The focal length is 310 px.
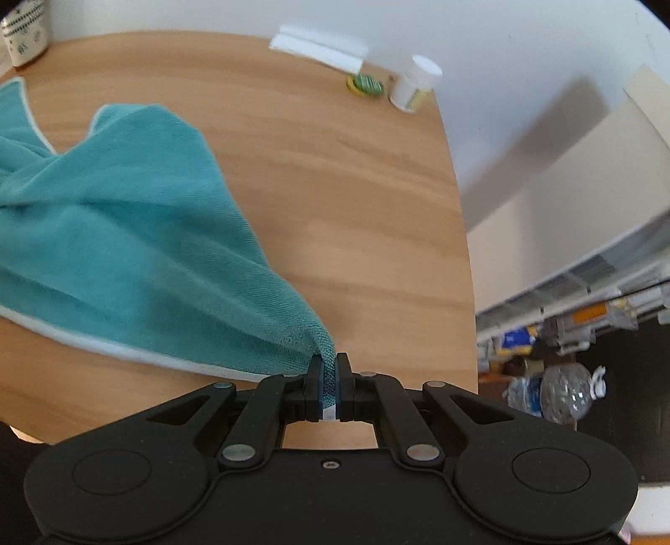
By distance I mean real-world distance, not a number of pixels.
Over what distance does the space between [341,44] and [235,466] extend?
0.450 m

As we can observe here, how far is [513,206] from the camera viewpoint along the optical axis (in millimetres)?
463

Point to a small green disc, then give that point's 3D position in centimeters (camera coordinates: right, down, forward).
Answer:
(365, 84), at (2.9, -24.1, 30.3)

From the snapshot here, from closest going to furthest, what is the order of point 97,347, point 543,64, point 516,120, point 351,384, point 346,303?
point 351,384
point 97,347
point 346,303
point 543,64
point 516,120

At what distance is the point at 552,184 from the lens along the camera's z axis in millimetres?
364

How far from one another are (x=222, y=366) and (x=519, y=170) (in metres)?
0.579

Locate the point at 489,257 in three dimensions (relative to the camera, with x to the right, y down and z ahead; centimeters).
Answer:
(27.3, -6.5, 52.4)

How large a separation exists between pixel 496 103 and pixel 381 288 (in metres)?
0.397

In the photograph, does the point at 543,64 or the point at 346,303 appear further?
the point at 543,64

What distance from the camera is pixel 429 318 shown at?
241 millimetres

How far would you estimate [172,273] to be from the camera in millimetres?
159

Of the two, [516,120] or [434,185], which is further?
[516,120]

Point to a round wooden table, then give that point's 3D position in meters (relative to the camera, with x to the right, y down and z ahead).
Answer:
(335, 188), at (-0.004, -0.086, 0.250)

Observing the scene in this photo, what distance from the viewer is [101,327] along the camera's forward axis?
0.153m

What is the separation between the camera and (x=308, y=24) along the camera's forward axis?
29.4 cm

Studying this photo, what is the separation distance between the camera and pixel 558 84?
31.1cm

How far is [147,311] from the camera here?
0.152 meters

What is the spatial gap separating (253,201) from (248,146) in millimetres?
58

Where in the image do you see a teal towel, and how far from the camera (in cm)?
(126, 234), 16.8 cm

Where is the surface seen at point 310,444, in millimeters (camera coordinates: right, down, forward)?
(-19, 97, 183)

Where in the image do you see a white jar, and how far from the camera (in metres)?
(414, 84), 0.281 metres
